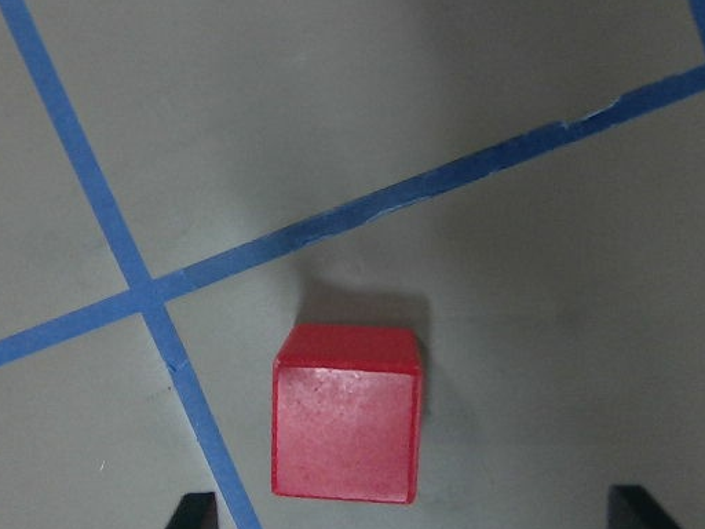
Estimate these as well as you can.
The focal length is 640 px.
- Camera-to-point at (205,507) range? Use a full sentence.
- In this image, the depth of the point at (205,507) is roughly 13.6 cm.
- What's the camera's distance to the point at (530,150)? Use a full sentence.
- From the viewpoint of this photo, the point at (530,150) is 23.9 cm away.
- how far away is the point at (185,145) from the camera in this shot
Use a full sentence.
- The distance from the camera to the point at (185,145) comes out to 24.7 cm.
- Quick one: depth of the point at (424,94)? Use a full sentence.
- From where the picture was taken, the point at (424,94) is about 23.9 cm away.
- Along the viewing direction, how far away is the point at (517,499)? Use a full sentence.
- By my estimate, the point at (517,499) is 26.3 cm from the camera.
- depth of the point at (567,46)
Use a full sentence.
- The distance from the camera to the point at (567,46) comes out to 23.3 cm.
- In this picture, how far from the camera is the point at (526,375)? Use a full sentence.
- The camera sees the point at (526,375) at a depth of 25.4 cm.
